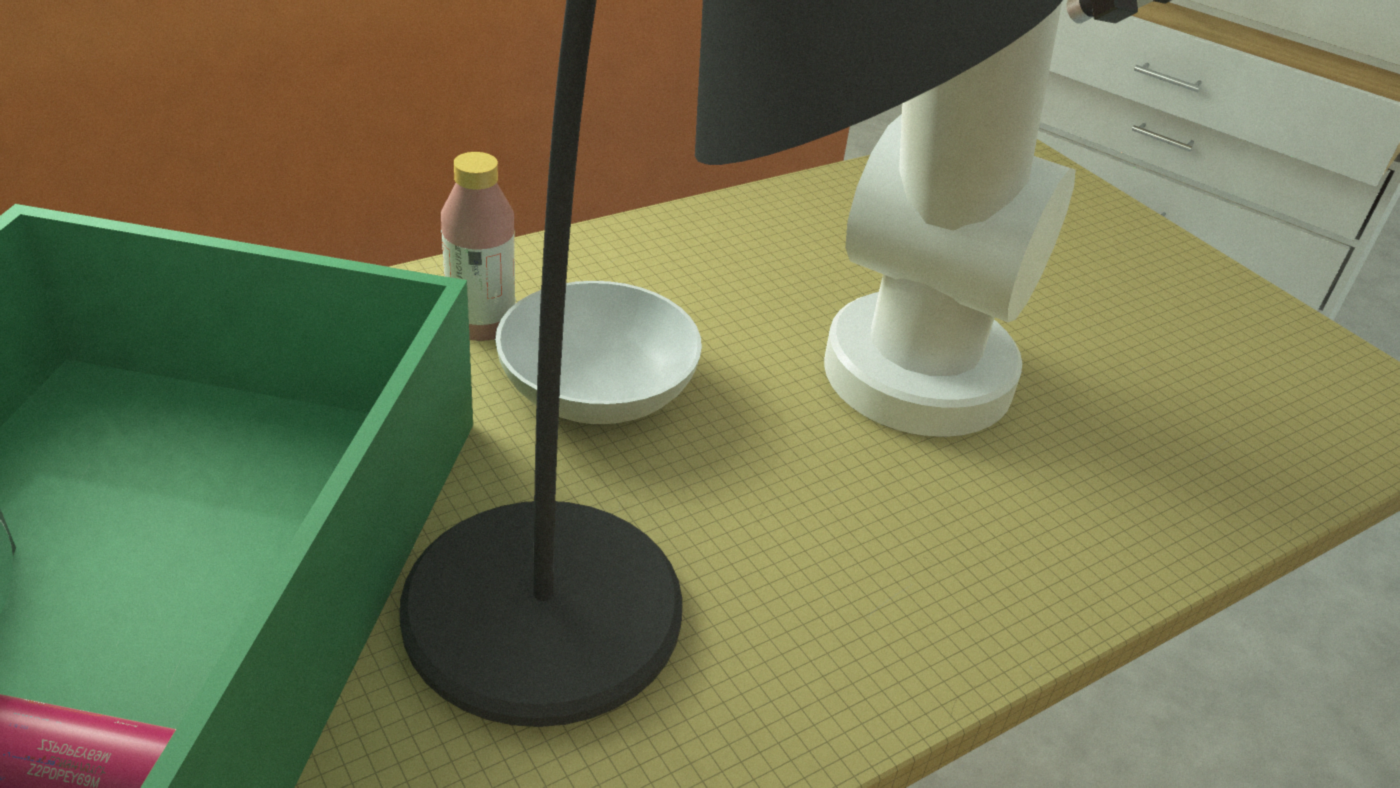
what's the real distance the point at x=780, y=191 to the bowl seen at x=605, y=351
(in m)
0.311 m

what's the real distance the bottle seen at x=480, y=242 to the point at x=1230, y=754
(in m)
1.323 m

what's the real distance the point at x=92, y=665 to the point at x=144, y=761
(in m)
0.125 m

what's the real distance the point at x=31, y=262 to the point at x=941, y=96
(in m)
0.588 m

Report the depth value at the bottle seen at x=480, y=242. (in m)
0.826 m

